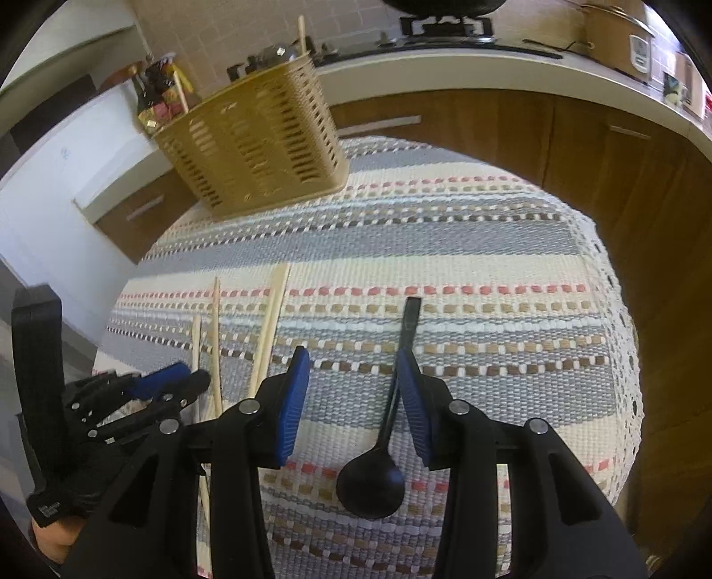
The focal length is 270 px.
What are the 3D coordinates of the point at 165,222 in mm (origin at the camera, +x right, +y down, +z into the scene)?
(-404, -143, 468)

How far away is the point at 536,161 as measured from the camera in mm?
352

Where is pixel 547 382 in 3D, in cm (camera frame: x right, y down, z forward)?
(11.2, 5.4, 12.5)

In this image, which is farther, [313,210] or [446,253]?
[313,210]

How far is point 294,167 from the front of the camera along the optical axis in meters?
0.246

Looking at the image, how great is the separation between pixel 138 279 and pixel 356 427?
1.217 ft

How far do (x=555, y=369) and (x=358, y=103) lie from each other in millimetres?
356

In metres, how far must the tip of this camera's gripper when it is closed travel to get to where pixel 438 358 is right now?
0.055

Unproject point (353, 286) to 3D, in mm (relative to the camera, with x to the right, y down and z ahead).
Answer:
(-1, -3, 200)

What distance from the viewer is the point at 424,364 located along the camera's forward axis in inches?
6.12

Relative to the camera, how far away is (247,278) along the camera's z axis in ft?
0.775

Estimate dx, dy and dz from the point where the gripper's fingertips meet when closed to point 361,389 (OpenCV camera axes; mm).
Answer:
(3, 23, 28)

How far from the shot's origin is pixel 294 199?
27.6cm

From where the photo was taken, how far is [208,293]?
0.793ft

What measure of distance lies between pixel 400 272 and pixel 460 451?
14.5 centimetres

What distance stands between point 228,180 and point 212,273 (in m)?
0.102

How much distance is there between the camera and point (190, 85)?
0.622m

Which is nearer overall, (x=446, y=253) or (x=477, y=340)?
(x=477, y=340)

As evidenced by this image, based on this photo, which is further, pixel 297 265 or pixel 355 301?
pixel 297 265

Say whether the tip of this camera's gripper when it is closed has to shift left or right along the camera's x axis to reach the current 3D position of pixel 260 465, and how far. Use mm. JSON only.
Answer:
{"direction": "left", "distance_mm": 27}

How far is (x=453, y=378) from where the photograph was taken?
14.6cm

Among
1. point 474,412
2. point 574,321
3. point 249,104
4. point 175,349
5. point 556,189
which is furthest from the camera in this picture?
point 556,189

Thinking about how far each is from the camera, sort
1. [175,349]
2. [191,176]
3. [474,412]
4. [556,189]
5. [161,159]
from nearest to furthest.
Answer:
[474,412] < [175,349] < [191,176] < [161,159] < [556,189]

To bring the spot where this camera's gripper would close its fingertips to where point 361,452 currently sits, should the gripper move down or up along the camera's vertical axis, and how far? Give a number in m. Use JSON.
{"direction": "down", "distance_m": 0.056}

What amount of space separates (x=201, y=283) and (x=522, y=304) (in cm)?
28.6

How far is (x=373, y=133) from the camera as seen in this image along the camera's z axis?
33.9 cm

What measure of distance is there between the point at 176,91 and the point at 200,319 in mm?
846
